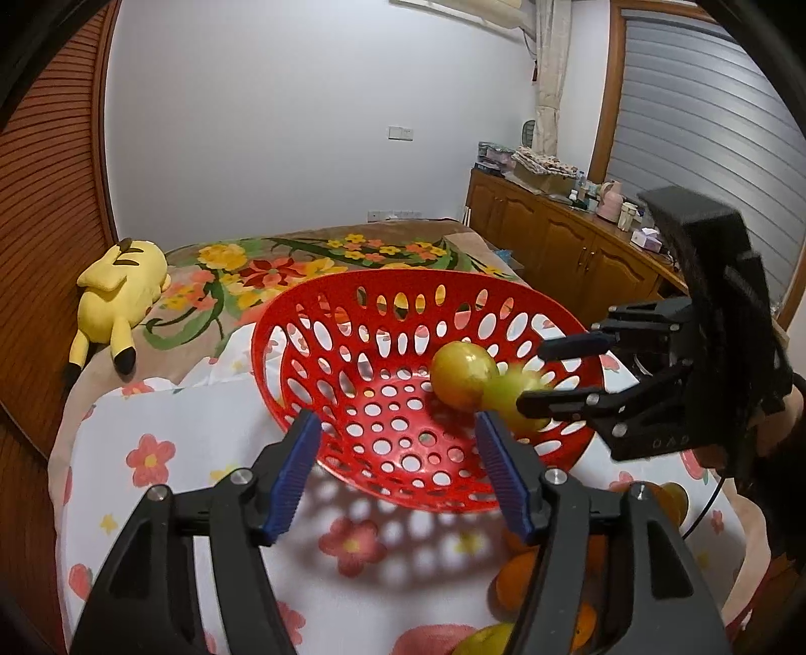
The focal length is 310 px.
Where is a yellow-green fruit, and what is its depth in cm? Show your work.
Position in the image: (463, 367)
Opposite edges: (444, 402), (477, 345)
Size in the image = √((477 - 444)² + (402 - 345)²) = 66 px
Actual size ≈ 5.6 cm
Distance from the camera = focal length · actual size / size in the image = 310 · 5.6 / 66 = 26.3 cm
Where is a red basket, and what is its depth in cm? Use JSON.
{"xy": [365, 335], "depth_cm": 29.8}
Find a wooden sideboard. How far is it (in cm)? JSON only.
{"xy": [575, 255], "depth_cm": 137.0}
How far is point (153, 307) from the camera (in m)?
0.676
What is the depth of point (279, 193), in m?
1.662
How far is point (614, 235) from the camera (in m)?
1.143
